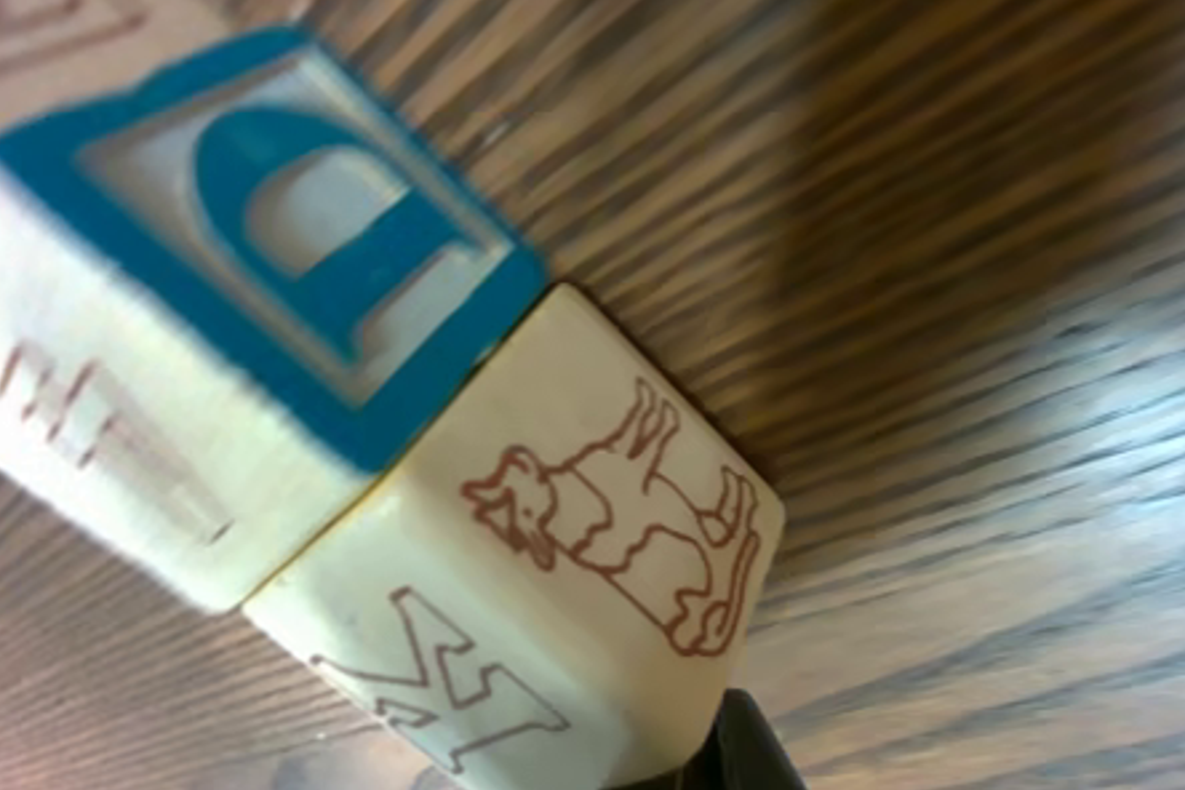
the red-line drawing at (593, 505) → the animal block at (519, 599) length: 0.4 in
